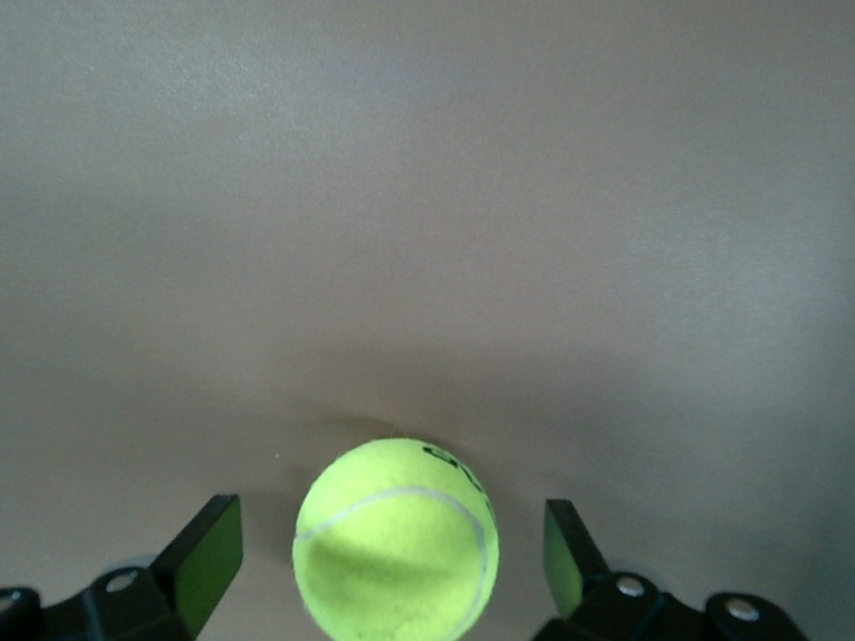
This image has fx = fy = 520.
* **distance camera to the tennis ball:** 0.145 m
